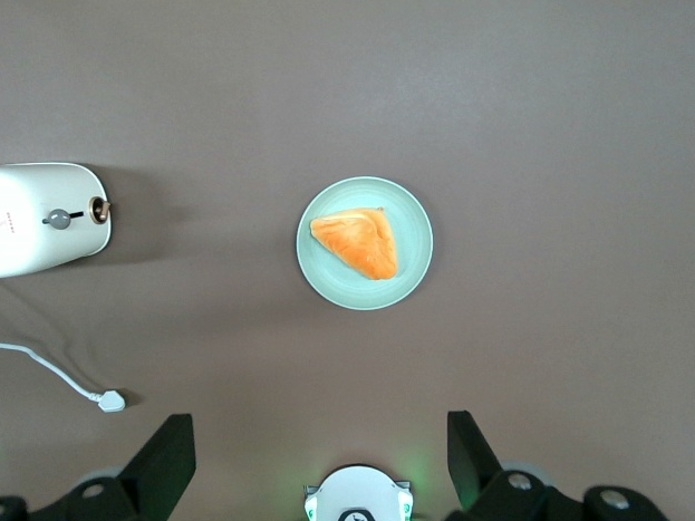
Prompt: If I'm looking through this camera, how far away is the toaster?
Response: 49.4 cm

Prompt: Is the point at (358, 271) nearer than 30 cm to the camera or not? Write 1 for yes and 0 for no.
Response: 0

